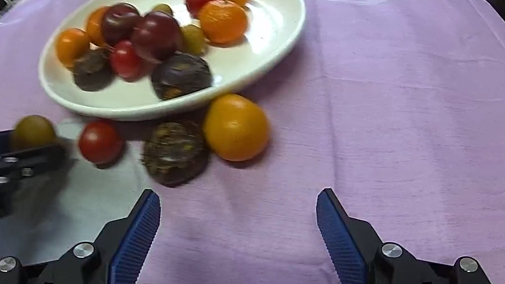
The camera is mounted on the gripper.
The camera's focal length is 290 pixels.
Sweeping across the picture rightward, which of the orange @ (236, 128) or the red tomato @ (99, 142) gets touched last?
the orange
Would turning the camera right reduce the error in centring the red tomato @ (99, 142)?
no
In a top-to-bottom list of what's in the photo, would the fruit @ (74, 42) be placed after the orange @ (236, 128)?
no
Would the fruit @ (74, 42) sit on the right once the photo is rotated through 180 degrees?
yes
If someone said the orange @ (236, 128) is to the right of the fruit @ (74, 42) in this photo, would they be wrong?
no
